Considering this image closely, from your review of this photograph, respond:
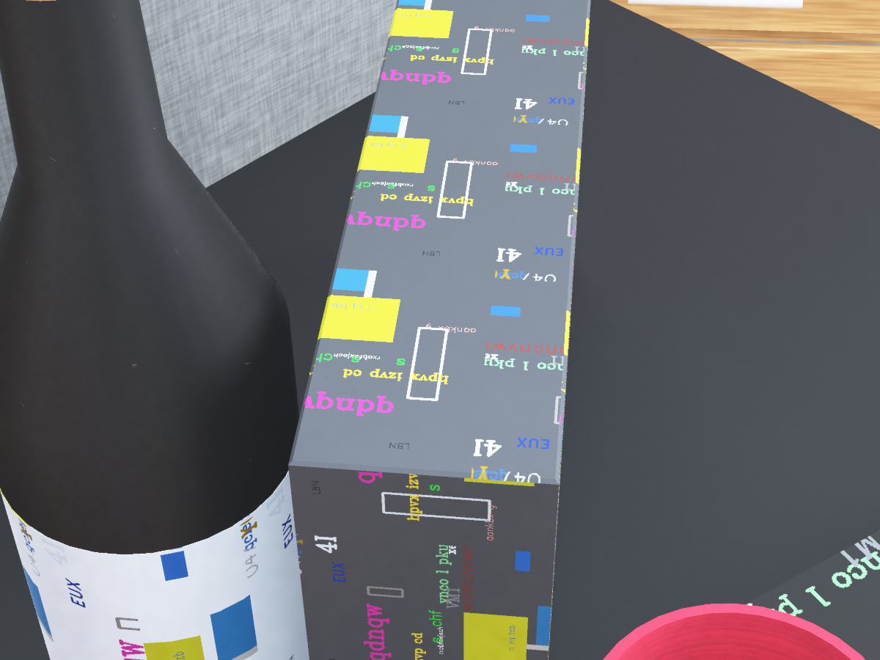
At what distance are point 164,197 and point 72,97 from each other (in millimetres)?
33

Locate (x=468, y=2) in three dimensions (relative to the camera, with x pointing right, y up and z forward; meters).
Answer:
(0.008, 0.094, 0.455)

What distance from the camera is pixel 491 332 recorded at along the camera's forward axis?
13.89 inches

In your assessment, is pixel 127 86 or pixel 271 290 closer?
pixel 127 86

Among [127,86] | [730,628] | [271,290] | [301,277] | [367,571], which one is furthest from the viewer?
[301,277]

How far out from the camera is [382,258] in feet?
1.220

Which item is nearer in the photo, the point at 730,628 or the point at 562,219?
the point at 562,219

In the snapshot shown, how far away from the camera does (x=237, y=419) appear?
35.7 cm

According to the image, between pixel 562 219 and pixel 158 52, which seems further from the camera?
pixel 158 52

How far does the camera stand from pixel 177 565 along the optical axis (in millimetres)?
376

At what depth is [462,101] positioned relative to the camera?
0.418 metres

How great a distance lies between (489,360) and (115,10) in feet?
0.354

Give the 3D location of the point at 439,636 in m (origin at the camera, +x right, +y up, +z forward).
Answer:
(0.000, -0.070, 0.360)

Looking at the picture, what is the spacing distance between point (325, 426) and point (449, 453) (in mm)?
27

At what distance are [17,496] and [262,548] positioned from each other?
0.060 m

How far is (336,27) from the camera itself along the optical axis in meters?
0.730

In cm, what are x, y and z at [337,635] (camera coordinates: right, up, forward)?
(-2.3, -7.0, 36.3)

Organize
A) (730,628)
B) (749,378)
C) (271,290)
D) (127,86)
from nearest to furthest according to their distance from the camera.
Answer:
(127,86) → (271,290) → (730,628) → (749,378)

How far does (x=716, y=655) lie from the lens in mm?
431

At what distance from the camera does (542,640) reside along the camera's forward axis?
357 millimetres

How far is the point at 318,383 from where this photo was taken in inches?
13.45

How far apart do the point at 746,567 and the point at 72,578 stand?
0.263m

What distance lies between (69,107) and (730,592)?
12.66 inches
